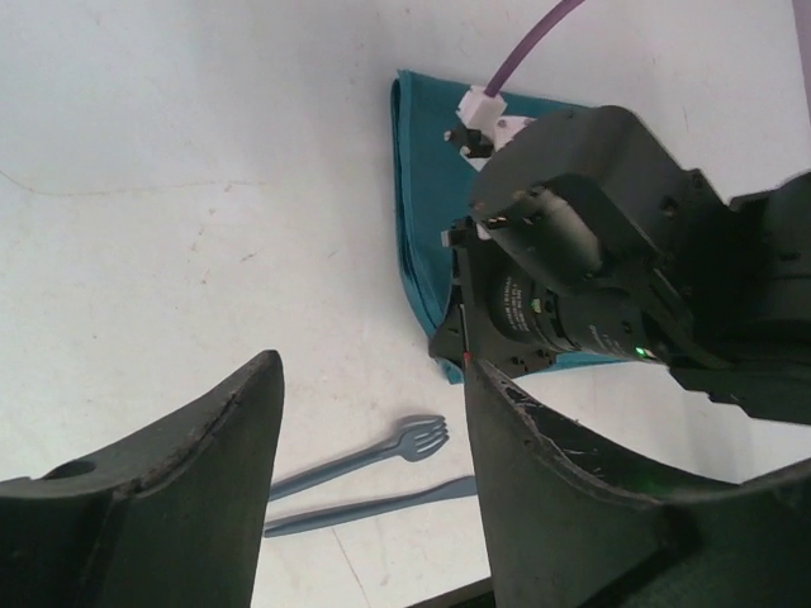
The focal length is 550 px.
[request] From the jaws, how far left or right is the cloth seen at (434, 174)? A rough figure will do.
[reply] right by 2 in
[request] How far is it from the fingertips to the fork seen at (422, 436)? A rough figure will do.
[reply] 11 in
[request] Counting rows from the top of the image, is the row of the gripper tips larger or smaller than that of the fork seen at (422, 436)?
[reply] smaller
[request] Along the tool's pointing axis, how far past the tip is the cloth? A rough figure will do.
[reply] 11 in
